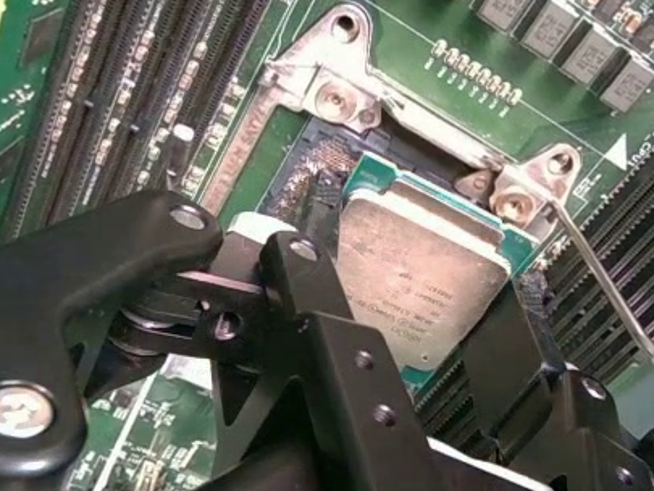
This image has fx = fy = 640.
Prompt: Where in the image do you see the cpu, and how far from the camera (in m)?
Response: (423,281), 0.139 m

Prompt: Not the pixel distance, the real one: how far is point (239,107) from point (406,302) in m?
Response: Around 0.056 m, point to point.

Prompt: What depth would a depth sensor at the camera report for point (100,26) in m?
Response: 0.133 m, roughly.

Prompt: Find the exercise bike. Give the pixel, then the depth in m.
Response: The camera can't see the exercise bike from here.

